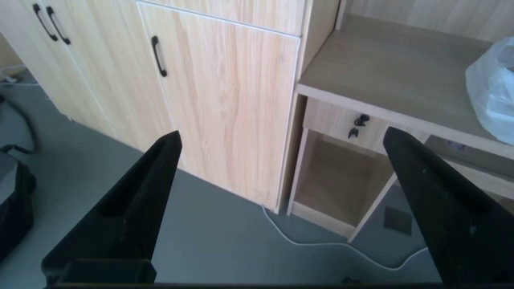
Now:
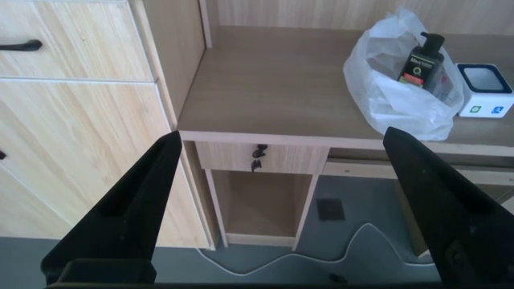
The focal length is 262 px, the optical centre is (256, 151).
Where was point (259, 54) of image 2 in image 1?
[381, 43]
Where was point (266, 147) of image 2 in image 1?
[368, 119]
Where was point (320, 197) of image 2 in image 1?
[392, 205]
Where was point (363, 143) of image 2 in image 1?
[467, 138]
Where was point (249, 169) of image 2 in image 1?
[344, 137]
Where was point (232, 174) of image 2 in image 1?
[312, 154]
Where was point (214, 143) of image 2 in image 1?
[323, 104]
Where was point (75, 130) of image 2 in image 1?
[222, 65]
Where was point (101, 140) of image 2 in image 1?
[236, 78]
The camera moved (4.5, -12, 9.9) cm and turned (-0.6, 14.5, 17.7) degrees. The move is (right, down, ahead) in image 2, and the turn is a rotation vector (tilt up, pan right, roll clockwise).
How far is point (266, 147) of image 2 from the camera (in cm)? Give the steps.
Match in image 1: (368, 119)
Lens distortion: small
Without the rotation = (368, 119) rotated by (0.6, -14.5, -17.7) degrees = (283, 98)
Disparity in y = 98 - 147 = -49 px
Pixels from centre = 98 - 151 = -53 px
Depth = (focal length * move down - pixels from centre * move ahead) / disparity = (262 * (-12) - (-53) * 9.9) / (-49) = (-3144 - (-524.7)) / (-49) = -2619.3 / (-49) = 53.5 cm
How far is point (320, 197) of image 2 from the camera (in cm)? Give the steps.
Match in image 1: (392, 205)
Lens distortion: small
Without the rotation = (392, 205) rotated by (0.6, -14.5, -17.7) degrees = (325, 167)
Disparity in y = 167 - 197 = -30 px
Pixels from centre = 167 - 151 = 16 px
Depth = (focal length * move down - pixels from centre * move ahead) / disparity = (262 * (-12) - 16 * 9.9) / (-30) = (-3144 - 158.4) / (-30) = -3302.4 / (-30) = 110.1 cm
